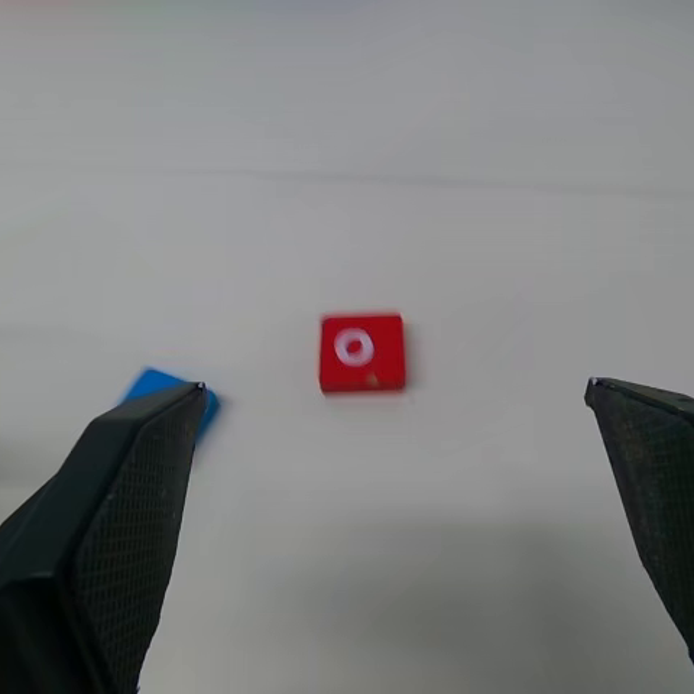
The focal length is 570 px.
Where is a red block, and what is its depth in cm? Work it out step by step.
Position in the image: (363, 354)
Edges: (320, 354), (404, 351)
Size in the image = sqrt((404 - 320)**2 + (354 - 351)**2) = 84 px
Physical size ~ 3.0 cm
Distance from the camera = focal length * physical size / size in the image = 570 * 3.0 / 84 = 20.4 cm
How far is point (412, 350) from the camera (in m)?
0.226
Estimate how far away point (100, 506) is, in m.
0.062
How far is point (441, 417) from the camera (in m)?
0.206
